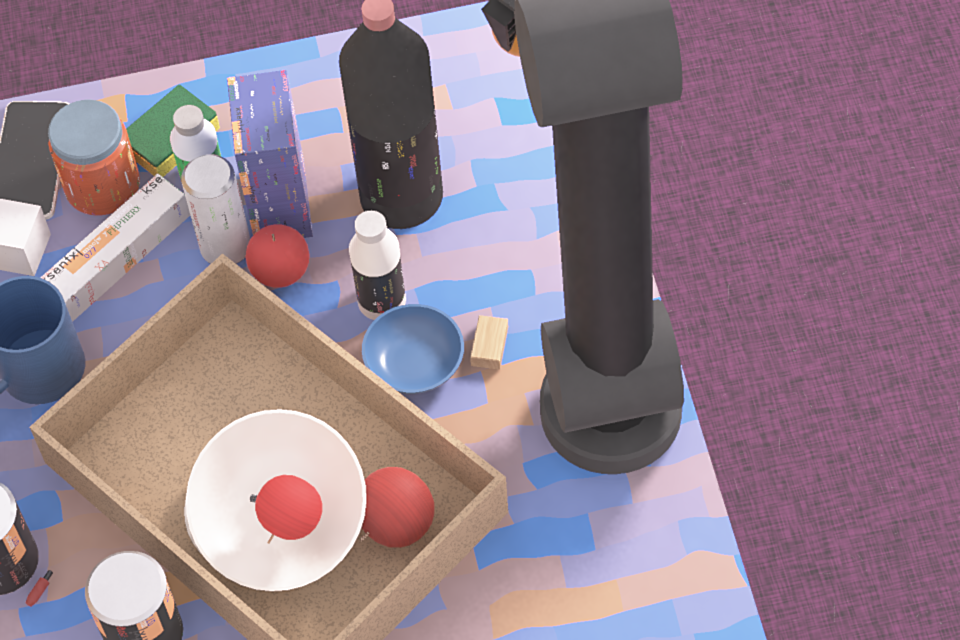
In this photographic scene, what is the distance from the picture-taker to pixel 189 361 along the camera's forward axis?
7.718ft

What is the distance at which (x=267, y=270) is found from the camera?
7.722 ft

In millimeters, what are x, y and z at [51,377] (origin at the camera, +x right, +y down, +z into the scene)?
(-422, 57, 2303)

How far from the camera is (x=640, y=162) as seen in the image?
1.966m

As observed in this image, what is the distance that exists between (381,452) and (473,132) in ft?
1.290

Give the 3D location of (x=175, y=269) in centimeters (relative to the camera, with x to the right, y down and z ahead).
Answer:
(-31.4, -5.2, 241.3)

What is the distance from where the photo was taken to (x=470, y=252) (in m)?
2.409

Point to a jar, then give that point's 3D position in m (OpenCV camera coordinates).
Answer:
(93, 157), at (-0.390, -0.164, 2.363)

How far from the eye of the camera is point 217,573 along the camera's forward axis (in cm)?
223.1

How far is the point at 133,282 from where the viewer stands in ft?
7.898

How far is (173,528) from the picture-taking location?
2.257 metres

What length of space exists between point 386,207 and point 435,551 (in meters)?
0.407

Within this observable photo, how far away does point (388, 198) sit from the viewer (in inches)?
93.66

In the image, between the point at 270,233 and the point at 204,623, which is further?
the point at 270,233

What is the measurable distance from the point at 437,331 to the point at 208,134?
1.024ft

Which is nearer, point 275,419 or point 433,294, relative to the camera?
point 275,419

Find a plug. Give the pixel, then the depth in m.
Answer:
(38, 589), 2.222 m

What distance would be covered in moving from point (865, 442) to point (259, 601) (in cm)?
114.5

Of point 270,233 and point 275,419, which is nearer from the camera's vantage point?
point 275,419
